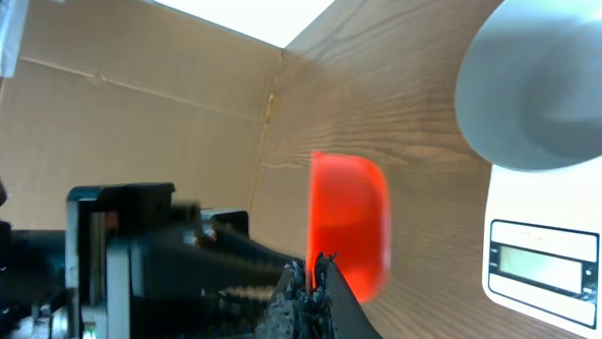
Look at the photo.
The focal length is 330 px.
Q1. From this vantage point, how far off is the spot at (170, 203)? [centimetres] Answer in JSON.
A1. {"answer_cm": 17}

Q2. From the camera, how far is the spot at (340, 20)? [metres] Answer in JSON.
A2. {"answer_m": 0.64}

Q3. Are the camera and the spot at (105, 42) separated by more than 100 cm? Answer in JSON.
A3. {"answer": false}

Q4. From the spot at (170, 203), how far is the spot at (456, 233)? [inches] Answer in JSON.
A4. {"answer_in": 10}

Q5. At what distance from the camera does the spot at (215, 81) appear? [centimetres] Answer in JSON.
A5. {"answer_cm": 89}

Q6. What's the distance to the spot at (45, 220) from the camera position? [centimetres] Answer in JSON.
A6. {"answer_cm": 74}

